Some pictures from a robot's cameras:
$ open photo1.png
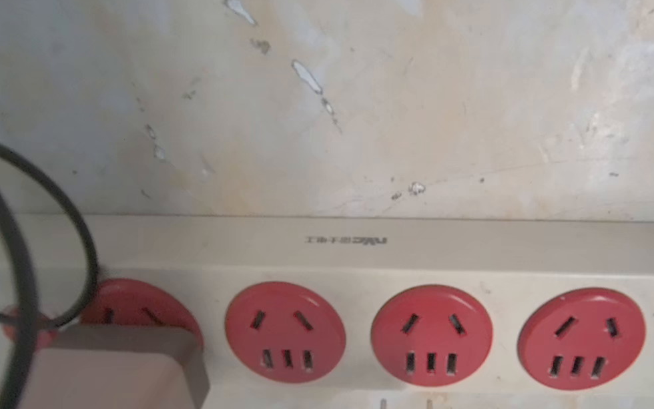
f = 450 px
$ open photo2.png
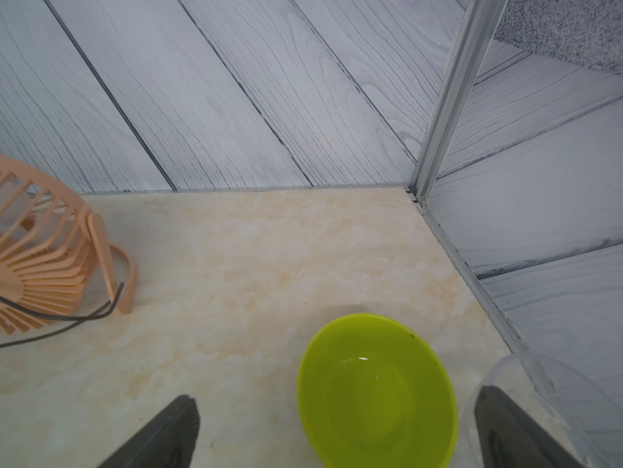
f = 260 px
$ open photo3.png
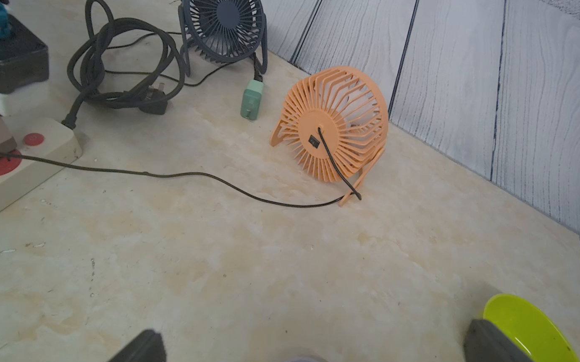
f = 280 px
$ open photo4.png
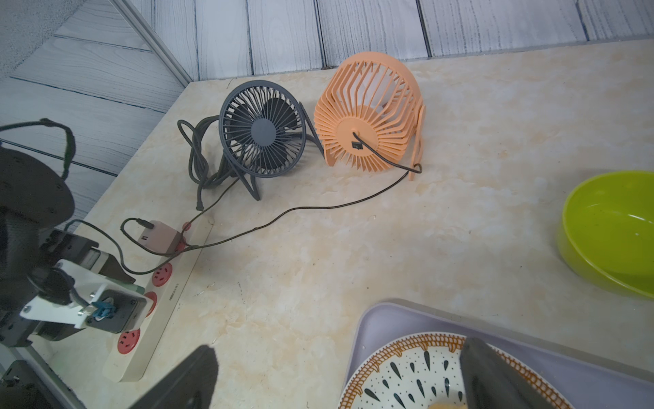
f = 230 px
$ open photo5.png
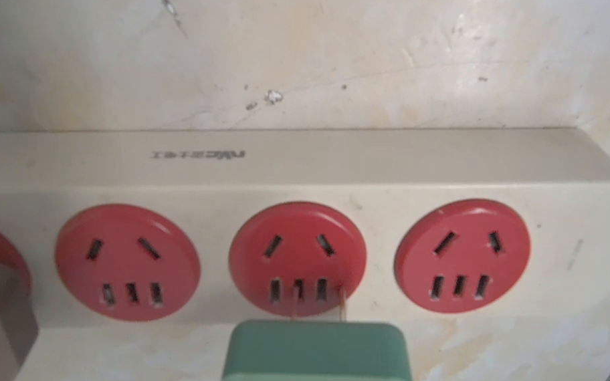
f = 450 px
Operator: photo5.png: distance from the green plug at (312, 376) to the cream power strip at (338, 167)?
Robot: My estimate is 0.047 meters.
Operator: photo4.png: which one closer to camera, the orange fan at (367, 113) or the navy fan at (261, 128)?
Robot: The orange fan sits closer.
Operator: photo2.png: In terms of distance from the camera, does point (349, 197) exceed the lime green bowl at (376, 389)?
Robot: yes
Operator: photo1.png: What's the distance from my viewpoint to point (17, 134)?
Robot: The depth is 0.151 meters.
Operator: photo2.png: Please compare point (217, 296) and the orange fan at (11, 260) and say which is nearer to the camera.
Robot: It's the orange fan at (11, 260).
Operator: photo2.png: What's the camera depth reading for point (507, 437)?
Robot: Estimated at 0.070 meters.
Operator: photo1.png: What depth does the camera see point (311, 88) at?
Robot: It's 0.132 meters away.
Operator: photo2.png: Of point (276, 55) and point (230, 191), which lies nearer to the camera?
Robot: That's point (276, 55).
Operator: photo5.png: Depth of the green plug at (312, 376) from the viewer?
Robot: I'd say 0.085 meters.
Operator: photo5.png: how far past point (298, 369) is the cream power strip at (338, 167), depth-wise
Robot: I'd say 0.027 meters.
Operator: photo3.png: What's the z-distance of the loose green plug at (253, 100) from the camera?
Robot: 0.413 meters from the camera.
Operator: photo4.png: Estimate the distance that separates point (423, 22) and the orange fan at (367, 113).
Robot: 0.264 meters or so.
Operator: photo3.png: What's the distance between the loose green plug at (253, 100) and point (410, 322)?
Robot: Just about 0.332 meters.
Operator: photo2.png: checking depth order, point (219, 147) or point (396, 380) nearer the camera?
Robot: Point (396, 380) is closer to the camera.
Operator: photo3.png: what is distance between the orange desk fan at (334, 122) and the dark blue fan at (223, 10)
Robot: About 0.258 meters, straight-line.
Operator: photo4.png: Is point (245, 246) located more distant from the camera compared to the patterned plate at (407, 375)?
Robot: yes
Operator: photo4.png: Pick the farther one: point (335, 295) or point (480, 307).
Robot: Point (335, 295) is farther.
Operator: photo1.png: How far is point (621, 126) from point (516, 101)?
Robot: Best guess: 0.031 meters.
